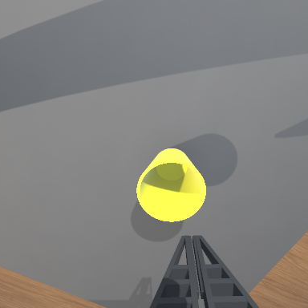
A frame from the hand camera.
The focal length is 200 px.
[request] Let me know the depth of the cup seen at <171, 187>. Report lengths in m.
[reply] Approx. 0.269 m
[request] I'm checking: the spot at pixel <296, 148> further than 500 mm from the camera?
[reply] No
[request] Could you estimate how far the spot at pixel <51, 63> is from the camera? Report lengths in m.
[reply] Approx. 0.255 m
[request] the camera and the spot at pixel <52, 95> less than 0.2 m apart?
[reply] No
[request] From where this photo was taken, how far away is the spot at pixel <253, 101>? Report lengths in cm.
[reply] Approx. 24.4 cm
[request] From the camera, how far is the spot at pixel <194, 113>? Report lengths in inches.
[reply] Approx. 10.1 in
